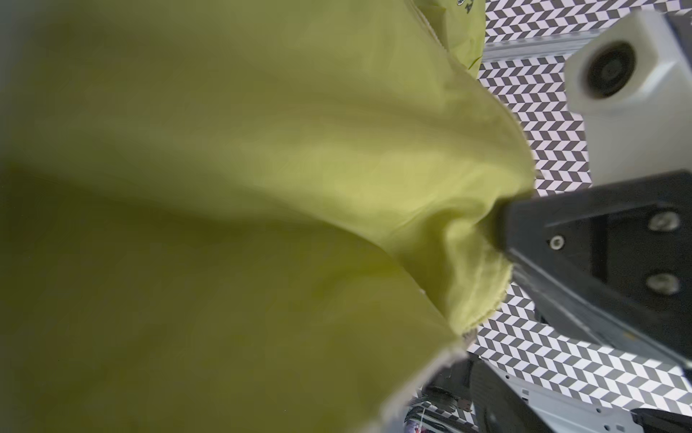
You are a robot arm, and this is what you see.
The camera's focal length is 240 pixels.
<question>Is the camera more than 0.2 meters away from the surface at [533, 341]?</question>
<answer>Yep</answer>
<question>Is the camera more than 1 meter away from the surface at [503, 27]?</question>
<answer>Nope</answer>
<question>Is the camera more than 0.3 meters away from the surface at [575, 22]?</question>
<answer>Yep</answer>
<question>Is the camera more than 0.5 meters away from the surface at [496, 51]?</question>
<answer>Yep</answer>
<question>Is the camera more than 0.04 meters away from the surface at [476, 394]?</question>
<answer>Yep</answer>
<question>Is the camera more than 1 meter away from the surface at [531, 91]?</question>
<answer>Nope</answer>
